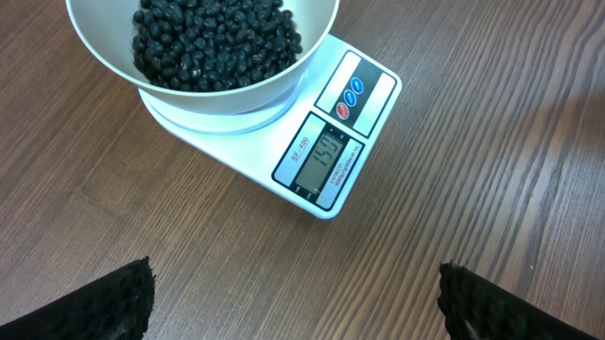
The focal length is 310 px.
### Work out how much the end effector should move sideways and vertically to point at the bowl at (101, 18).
Left by 13.0 cm; up by 7.5 cm

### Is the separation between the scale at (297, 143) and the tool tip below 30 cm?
Yep

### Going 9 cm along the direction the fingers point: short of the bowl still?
Yep

